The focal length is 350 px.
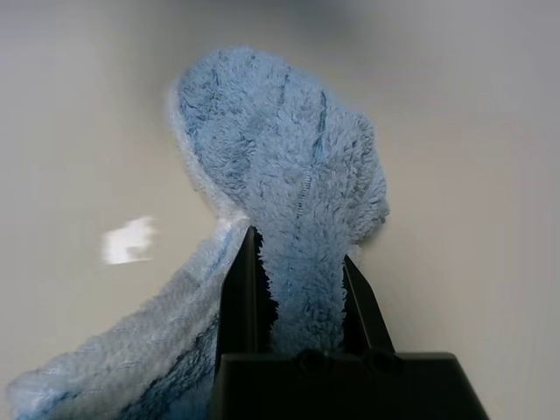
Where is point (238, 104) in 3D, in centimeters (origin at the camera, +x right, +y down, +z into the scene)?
(-1.4, -4.1, 13.4)

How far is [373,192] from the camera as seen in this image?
0.129 meters

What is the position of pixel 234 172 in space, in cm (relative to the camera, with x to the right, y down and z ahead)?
(-1.5, -1.4, 12.8)

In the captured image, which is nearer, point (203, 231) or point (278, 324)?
point (278, 324)

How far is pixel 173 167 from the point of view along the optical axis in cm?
15.2

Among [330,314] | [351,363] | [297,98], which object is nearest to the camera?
[351,363]

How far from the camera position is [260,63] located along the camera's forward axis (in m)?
0.140

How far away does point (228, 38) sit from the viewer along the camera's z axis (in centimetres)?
17.4

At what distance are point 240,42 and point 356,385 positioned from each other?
0.165 m

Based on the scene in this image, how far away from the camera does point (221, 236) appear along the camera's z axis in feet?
0.426

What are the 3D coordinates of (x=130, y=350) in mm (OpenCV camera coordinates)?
(-44, 43, 104)

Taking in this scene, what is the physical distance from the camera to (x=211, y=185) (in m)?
0.131

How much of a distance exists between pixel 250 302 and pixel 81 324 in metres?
0.081

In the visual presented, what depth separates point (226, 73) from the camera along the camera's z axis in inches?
5.50

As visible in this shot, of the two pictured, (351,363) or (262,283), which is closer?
(351,363)

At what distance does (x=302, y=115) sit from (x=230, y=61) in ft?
0.133

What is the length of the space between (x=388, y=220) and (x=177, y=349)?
98mm

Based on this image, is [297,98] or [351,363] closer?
[351,363]

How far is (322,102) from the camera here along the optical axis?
0.131 meters

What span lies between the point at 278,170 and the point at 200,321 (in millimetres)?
56

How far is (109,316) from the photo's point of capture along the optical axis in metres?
0.133

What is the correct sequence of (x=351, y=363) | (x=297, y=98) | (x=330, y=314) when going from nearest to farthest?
(x=351, y=363) < (x=330, y=314) < (x=297, y=98)

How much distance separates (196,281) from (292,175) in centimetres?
5.0
